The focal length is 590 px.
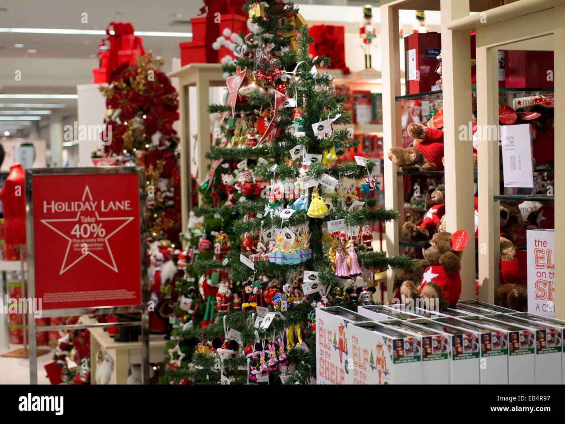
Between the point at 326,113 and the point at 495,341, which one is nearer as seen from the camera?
the point at 495,341

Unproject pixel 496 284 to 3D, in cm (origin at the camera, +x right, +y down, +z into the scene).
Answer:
(89, 30, 248)

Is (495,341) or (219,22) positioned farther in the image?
(219,22)

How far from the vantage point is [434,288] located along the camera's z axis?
2.22 metres

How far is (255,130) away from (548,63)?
135 cm

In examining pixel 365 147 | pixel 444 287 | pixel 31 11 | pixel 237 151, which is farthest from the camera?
pixel 31 11

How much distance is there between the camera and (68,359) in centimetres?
462

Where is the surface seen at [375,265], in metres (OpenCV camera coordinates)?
(0.39, 0.22, 2.47)

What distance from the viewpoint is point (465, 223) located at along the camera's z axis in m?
2.53

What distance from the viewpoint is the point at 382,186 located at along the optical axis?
6040mm

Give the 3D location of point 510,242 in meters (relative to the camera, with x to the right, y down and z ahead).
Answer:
(0.98, 0.13, 2.53)

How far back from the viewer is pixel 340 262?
91.8 inches

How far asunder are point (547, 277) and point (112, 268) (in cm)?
196

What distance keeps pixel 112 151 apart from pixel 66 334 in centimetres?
153

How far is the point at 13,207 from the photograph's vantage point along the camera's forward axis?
18.8 feet

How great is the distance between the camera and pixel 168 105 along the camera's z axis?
15.3 feet

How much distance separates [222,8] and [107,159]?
4.62 ft

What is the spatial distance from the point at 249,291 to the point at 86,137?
275cm

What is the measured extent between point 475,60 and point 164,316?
2.66m

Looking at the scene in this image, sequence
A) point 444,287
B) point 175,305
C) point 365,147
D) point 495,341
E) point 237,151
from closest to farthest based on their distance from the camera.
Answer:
point 495,341, point 444,287, point 237,151, point 175,305, point 365,147

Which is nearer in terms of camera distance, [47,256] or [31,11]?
[47,256]

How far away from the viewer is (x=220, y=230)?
127 inches

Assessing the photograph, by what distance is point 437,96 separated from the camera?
9.70 ft
